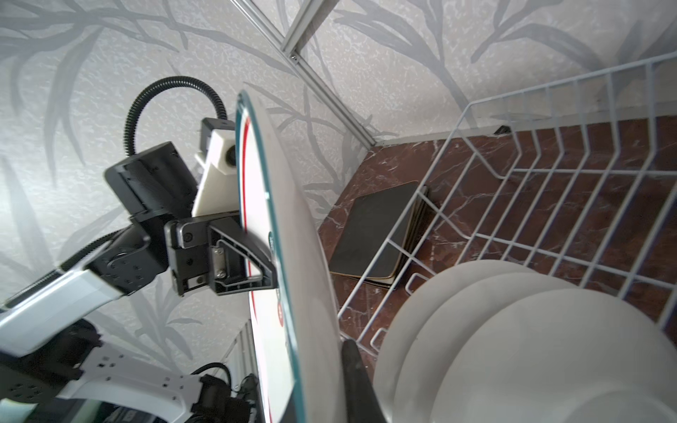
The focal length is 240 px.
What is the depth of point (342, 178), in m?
0.879
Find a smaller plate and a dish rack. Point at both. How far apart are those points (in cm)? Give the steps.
Smaller plate: at (471, 307), depth ≈ 16.2 cm
Dish rack: at (553, 196), depth ≈ 32.3 cm
Offset across the image ≈ 22.4 cm
Depth offset = 32.3 − 16.2 = 16.1 cm
Total distance = √(offset across the image² + depth offset²) = √(22.4² + 16.1²) = 27.6 cm
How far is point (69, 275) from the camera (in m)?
0.268
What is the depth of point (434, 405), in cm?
14.3
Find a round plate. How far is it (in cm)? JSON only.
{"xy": [569, 345], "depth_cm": 13.5}
